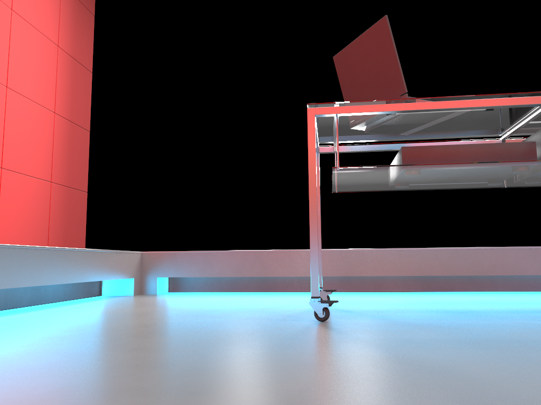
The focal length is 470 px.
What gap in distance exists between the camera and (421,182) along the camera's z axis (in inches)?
69.7

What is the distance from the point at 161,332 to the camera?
124cm

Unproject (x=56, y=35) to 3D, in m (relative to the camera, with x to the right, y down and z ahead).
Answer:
(-1.54, -1.21, 3.37)

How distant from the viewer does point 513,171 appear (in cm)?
157

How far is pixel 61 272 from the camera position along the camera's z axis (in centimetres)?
196

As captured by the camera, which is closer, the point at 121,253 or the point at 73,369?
the point at 73,369

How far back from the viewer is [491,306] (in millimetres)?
1862

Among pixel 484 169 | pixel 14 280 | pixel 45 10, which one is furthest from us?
pixel 45 10

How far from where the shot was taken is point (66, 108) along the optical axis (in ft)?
11.4

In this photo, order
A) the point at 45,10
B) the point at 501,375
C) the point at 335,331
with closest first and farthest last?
1. the point at 501,375
2. the point at 335,331
3. the point at 45,10

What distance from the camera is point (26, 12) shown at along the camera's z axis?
9.98 feet

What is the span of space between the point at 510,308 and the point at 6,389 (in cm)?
168

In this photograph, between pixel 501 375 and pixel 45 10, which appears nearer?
pixel 501 375

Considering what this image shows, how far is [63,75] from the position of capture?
3.44 m

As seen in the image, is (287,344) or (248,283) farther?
(248,283)

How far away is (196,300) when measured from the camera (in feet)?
7.55

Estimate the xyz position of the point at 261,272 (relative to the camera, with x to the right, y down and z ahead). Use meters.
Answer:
(-0.05, 0.40, 2.69)

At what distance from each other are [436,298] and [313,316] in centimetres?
97

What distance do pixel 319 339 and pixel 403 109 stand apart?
2.55ft

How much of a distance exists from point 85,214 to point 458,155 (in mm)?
3000

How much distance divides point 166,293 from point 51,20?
2.12 m

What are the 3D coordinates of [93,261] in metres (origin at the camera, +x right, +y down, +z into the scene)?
(-0.84, 0.28, 2.22)

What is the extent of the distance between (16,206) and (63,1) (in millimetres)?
1618
